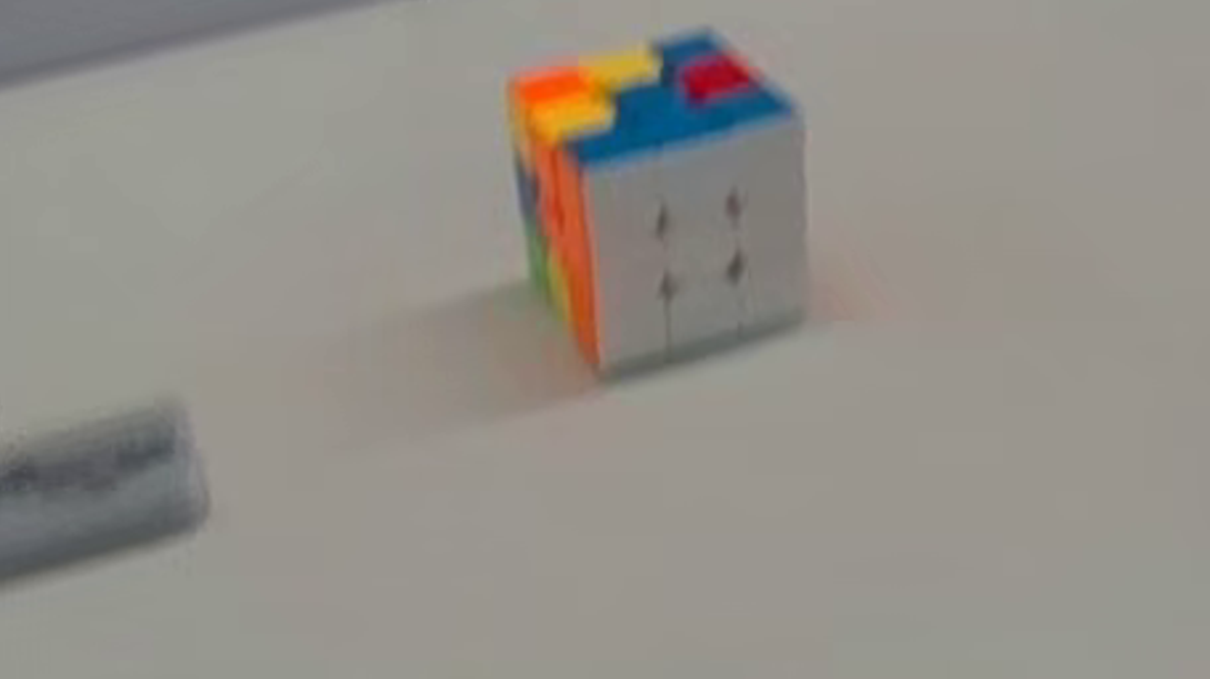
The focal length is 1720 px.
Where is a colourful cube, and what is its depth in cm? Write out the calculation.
Pixel: (654, 125)
Opposite edges: (632, 49), (698, 347)
Size in pixels = sqrt((698 - 632)**2 + (347 - 49)**2) = 305 px
Real size ~ 7.6 cm
Distance from the camera = focal length * real size / size in pixels = 1720 * 7.6 / 305 = 42.9 cm
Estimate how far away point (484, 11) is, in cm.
61.8
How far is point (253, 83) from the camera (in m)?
0.598
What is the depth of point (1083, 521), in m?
0.346
